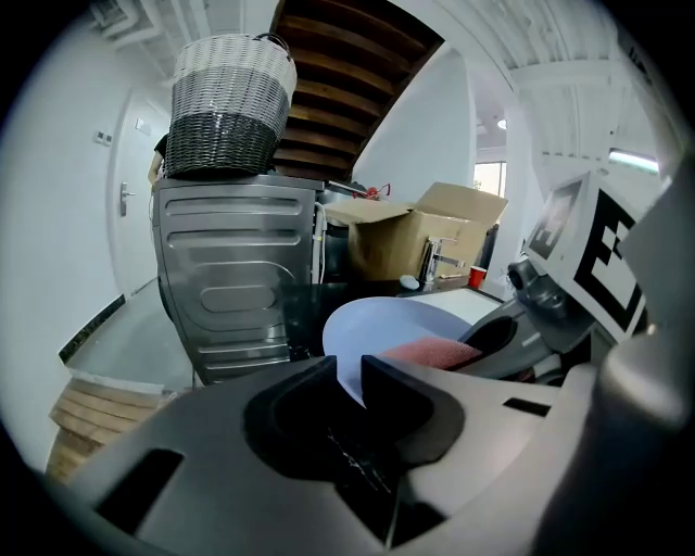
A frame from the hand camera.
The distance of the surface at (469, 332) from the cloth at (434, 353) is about 5.0 centimeters.
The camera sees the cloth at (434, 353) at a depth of 12.5 centimeters.
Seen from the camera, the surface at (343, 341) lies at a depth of 22.2 centimeters.
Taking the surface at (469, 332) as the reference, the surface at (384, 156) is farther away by 139.3 centimeters.
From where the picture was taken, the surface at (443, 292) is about 53.5 centimeters away.
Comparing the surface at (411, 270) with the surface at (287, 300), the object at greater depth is the surface at (411, 270).
